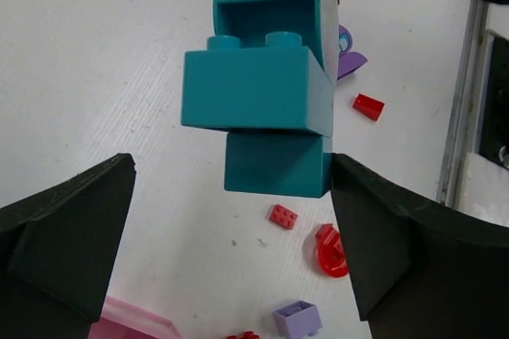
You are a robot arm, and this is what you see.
> How far is the teal square brick at [277, 163] from my fingertips?
28 millimeters
> how far is the pink tray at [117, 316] off the gripper centerline, left or right?
78 millimeters left
